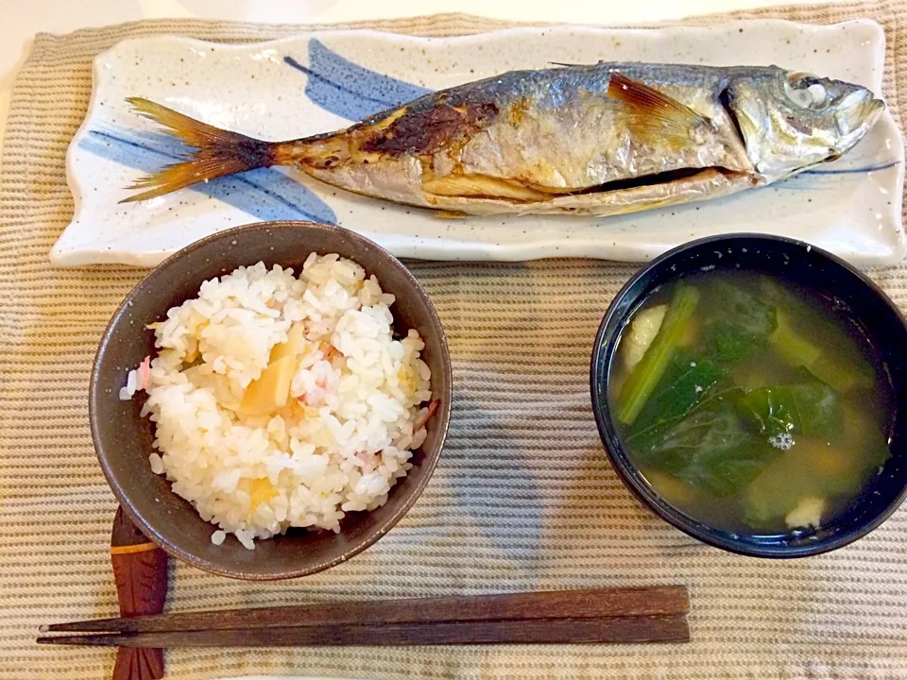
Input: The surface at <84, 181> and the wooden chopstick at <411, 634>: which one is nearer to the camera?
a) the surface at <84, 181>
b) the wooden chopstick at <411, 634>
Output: b
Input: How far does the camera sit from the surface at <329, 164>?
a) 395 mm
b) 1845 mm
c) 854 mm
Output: a
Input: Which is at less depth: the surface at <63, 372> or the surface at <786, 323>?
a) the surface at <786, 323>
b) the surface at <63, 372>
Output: a
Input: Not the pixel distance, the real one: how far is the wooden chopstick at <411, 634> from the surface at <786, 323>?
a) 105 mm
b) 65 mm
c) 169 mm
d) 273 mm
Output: c
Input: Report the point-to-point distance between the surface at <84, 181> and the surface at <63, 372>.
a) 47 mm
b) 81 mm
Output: b
